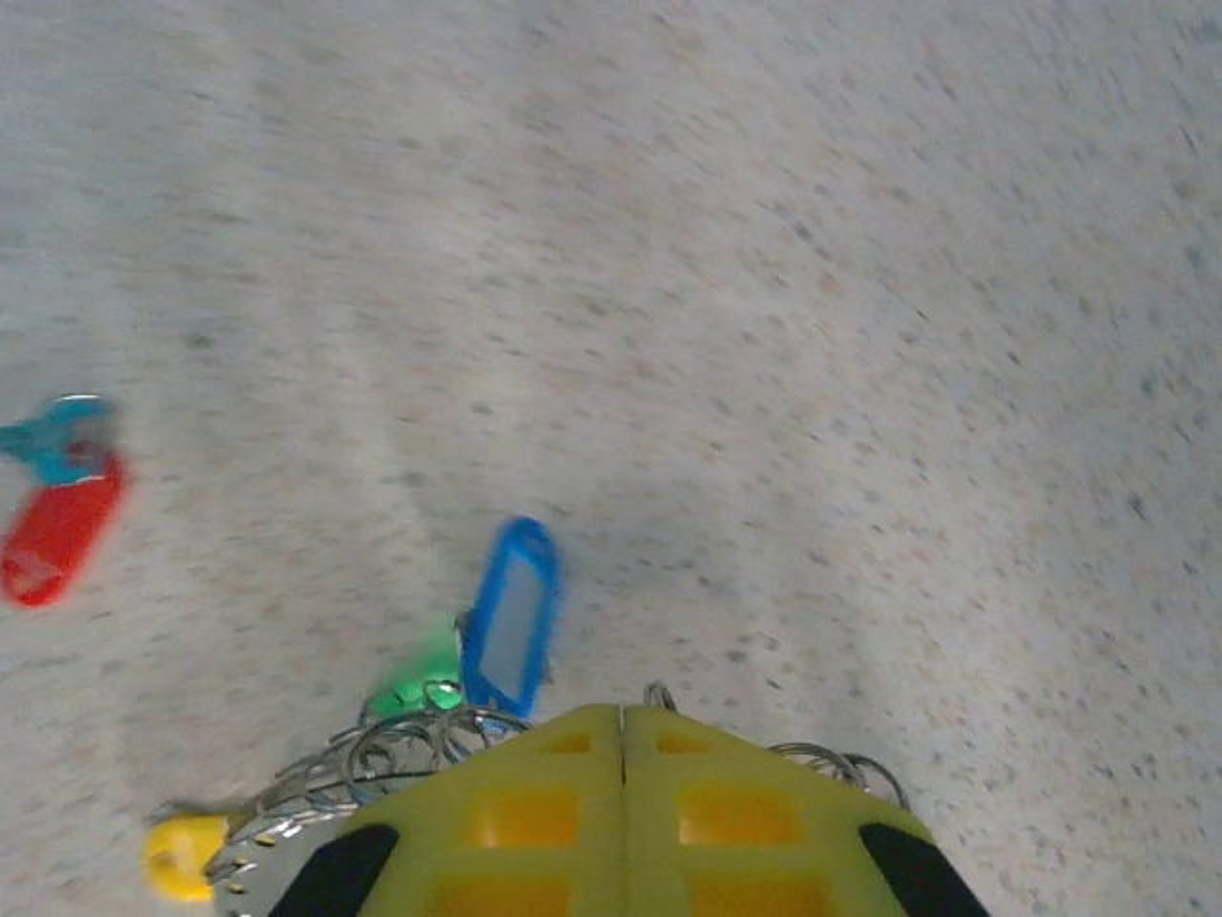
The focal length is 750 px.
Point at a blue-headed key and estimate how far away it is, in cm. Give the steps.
Position in the image: (506, 631)
Edge pixels: (475, 608), (553, 623)
Span in pixels = sqrt((553 - 475)^2 + (623 - 608)^2) = 79 px
True span: about 2.1 cm
Distance from the camera = focal length * true span / span in pixels = 750 * 2.1 / 79 = 19.9 cm
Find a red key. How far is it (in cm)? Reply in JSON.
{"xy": [58, 530], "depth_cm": 20.2}
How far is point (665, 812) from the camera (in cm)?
6.5
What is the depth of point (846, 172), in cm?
20.0
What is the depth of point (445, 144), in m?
0.206
